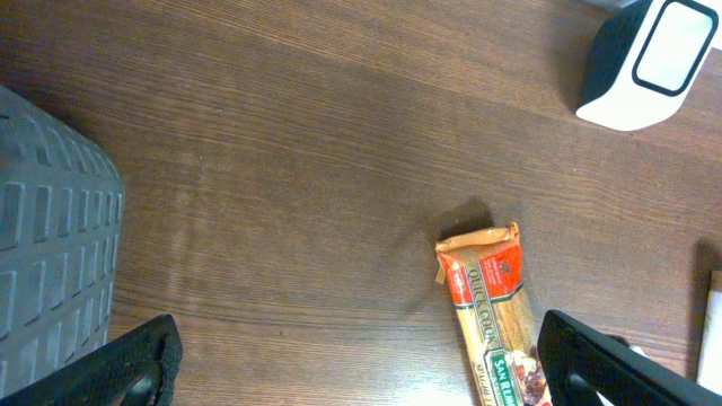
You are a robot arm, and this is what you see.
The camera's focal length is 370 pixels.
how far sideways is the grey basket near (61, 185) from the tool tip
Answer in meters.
left: 0.16 meters
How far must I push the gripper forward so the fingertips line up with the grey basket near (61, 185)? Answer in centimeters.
10 centimeters
